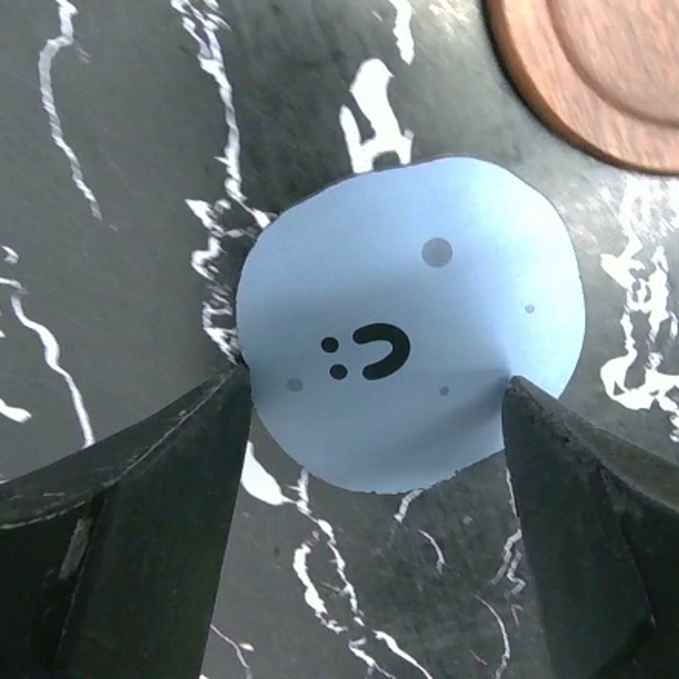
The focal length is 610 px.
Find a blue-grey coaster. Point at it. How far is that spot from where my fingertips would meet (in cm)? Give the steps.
Where the fingertips would meet: at (373, 390), depth ~ 14.9 cm
Blue-grey coaster: at (407, 324), depth ~ 14.1 cm
Forward = object depth - fingertip depth = 14.1 - 14.9 = -0.8 cm
Right of the fingertips ~ 0.8 cm
Down from the fingertips ~ -1.6 cm
Distance = sqrt(forward**2 + right**2 + down**2) = sqrt((-0.8)**2 + 0.8**2 + (-1.6)**2) = 2.0 cm
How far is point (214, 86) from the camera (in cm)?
12.5
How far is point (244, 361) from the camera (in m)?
0.148
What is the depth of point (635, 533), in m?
0.071
